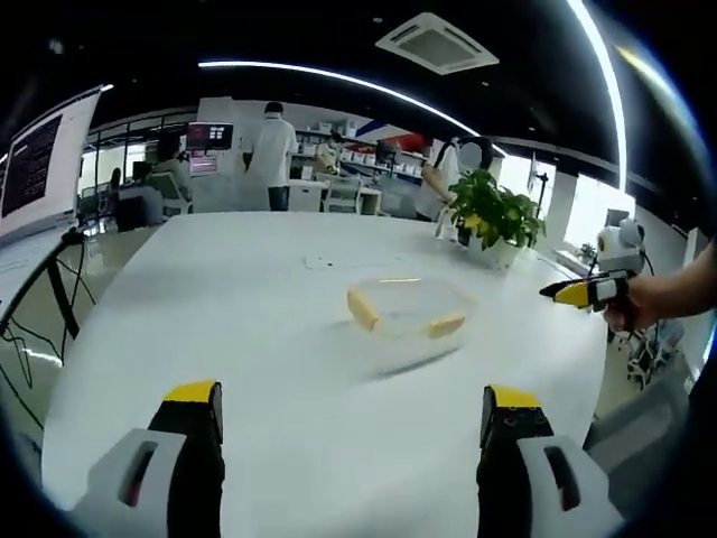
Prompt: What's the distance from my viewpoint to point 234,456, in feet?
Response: Roughly 0.5 feet.

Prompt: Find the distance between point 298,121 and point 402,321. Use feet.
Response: About 20.1 feet, straight-line.

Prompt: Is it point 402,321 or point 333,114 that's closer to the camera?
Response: I'd say point 402,321.

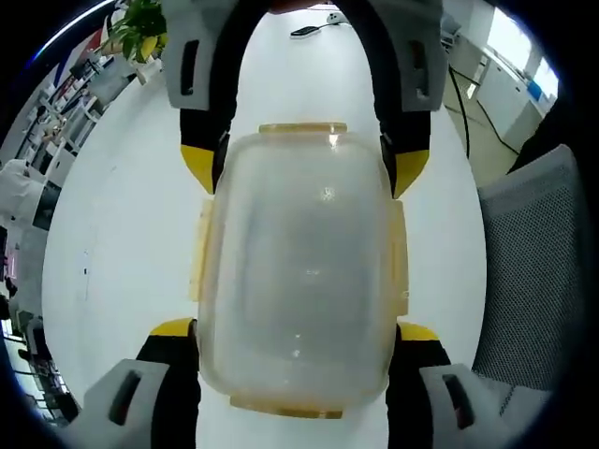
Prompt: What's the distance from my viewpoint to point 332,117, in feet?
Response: Roughly 0.7 feet.

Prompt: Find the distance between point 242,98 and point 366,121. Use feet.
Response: About 0.6 feet, straight-line.

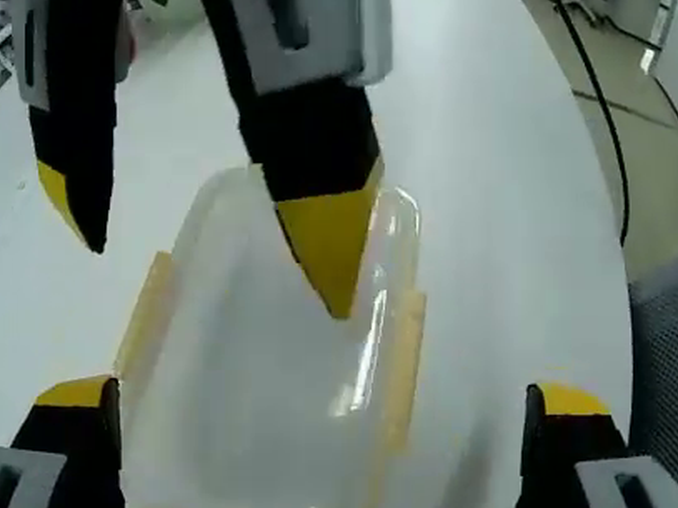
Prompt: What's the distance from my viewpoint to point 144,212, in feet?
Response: Roughly 0.8 feet.

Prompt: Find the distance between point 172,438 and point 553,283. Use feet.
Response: About 0.8 feet, straight-line.

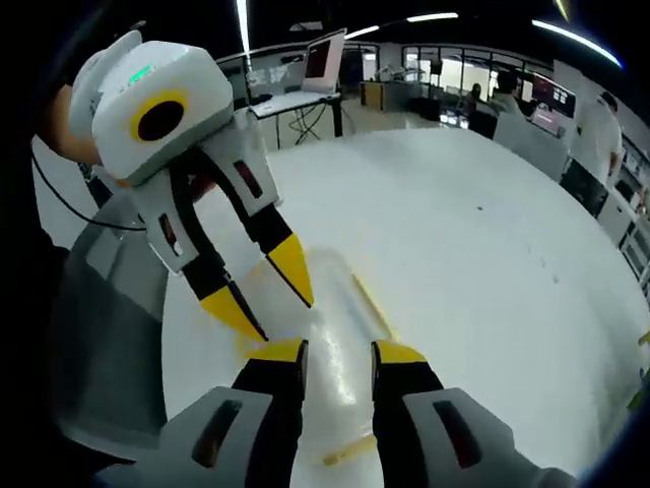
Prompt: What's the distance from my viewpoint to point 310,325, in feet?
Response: Roughly 0.7 feet.

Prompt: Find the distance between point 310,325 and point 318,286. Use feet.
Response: About 0.2 feet, straight-line.

